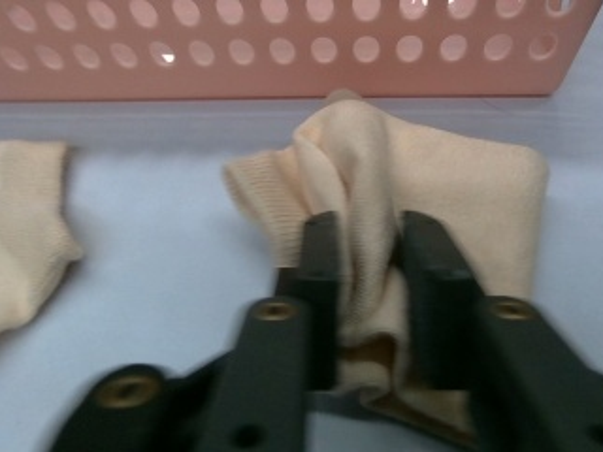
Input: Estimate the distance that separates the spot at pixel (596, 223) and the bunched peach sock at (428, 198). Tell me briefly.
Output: approx 6 cm
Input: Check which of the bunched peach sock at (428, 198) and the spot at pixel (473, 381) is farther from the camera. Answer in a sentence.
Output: The bunched peach sock at (428, 198) is further.
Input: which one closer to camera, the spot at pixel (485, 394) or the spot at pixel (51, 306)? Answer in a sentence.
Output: The spot at pixel (485, 394) sits closer.
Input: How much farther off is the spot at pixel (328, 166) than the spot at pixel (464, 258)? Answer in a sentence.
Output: The spot at pixel (328, 166) sits 4 cm further back.
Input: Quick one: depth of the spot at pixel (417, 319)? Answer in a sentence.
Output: The camera is 8 cm from the spot at pixel (417, 319).
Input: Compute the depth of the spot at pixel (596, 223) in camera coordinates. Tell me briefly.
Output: Looks like 11 cm.
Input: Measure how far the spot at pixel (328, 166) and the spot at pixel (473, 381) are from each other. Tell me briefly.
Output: Just about 6 cm.
